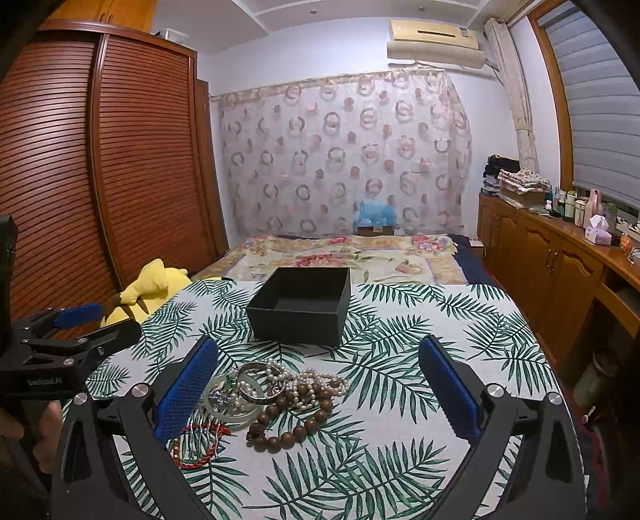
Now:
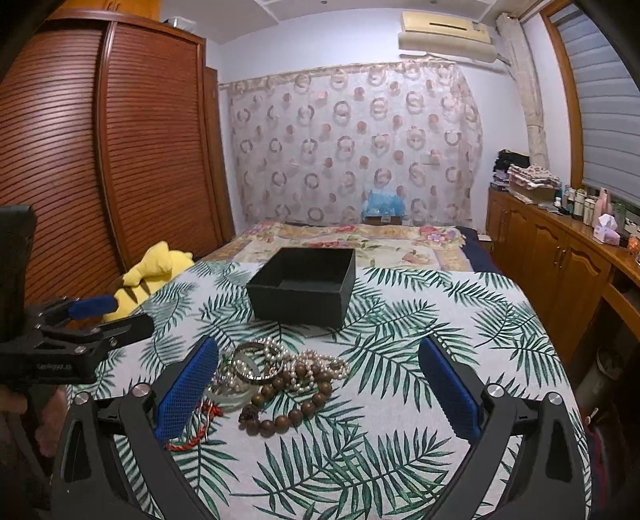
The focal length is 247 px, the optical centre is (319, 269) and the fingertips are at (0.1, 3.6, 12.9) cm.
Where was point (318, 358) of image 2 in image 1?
[318, 377]
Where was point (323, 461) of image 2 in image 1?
[327, 472]
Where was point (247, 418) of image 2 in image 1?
[254, 436]
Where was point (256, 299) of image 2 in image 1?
[255, 320]
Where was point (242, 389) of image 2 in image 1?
[247, 408]
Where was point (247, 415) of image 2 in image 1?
[254, 433]
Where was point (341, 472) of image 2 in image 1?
[345, 482]
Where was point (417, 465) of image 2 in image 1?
[415, 472]
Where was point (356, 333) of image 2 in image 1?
[353, 350]
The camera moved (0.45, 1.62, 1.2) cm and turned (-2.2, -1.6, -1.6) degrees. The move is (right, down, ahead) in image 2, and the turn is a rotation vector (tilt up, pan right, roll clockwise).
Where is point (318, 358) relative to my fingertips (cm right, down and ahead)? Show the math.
Same point in image 1: (318, 377)
Lens distortion: small
Corrected for the turn = (318, 377) rotated by (2.2, 1.6, 1.6) degrees = (322, 366)
Disparity in y = 366 − 358 = 8 px, too small to triangulate
Estimated depth ≈ 26.7 cm
Right of the camera ≈ -0.1 cm
Down from the camera ≈ 10.1 cm
From the fingertips = (right, down, depth) − fingertips = (-0.1, 10.1, 26.7) − (0.1, 3.6, 12.9) = (-0.2, 6.5, 13.8) cm
If I closed now, would that point be between the fingertips? no
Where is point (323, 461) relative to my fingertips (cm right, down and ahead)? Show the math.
Same point in image 1: (327, 472)
Lens distortion: too large to triangulate
Estimated depth ≈ 15.9 cm
Right of the camera ≈ 0.3 cm
Down from the camera ≈ 15.8 cm
From the fingertips = (right, down, depth) − fingertips = (0.3, 15.8, 15.9) − (0.1, 3.6, 12.9) = (0.2, 12.2, 3.0) cm
If I closed now, would that point be between the fingertips? no
